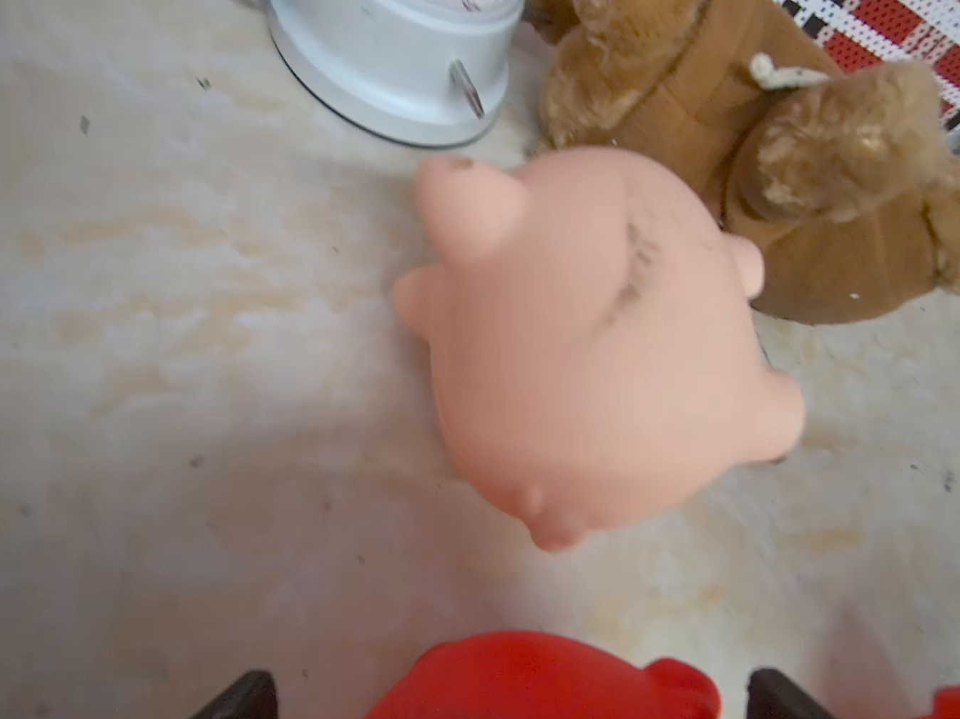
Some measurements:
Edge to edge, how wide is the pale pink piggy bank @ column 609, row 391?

4.4 inches

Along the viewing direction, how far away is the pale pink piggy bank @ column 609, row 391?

4.7 inches

